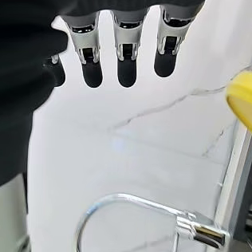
**Question:** What is the depth value of the spot at 234,241?
**Answer:** approx. 492 mm

**Question:** What is the depth value of the spot at 193,45?
**Answer:** approx. 603 mm

**Question:** What is the depth value of the spot at 235,145?
**Answer:** approx. 611 mm

**Question:** What is the depth value of the spot at 234,28?
**Answer:** approx. 579 mm

**Question:** What is the depth value of the spot at 68,118?
**Answer:** approx. 698 mm

